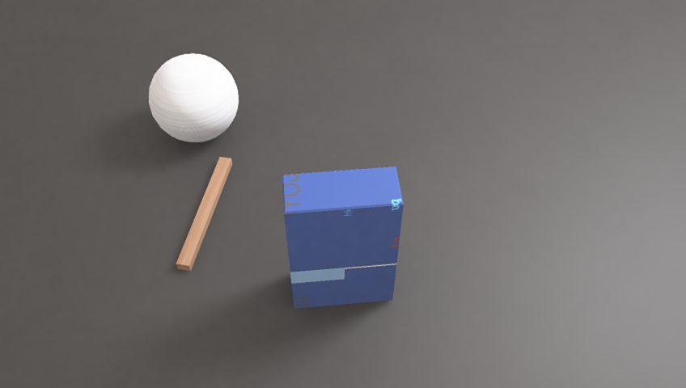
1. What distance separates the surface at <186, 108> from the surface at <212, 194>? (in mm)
58 mm.
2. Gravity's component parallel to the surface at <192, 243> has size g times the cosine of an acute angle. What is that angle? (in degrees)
89 deg.
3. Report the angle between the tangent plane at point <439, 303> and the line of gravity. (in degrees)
90 deg.
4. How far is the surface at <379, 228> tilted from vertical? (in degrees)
0 deg.
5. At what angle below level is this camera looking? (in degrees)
50 deg.
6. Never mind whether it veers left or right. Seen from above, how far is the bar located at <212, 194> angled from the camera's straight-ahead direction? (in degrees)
10 deg.
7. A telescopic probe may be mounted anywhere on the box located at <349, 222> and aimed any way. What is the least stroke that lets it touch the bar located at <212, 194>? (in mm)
61 mm.
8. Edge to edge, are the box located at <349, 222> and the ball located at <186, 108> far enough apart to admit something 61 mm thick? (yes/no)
Yes.
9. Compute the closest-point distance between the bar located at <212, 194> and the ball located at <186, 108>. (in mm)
14 mm.
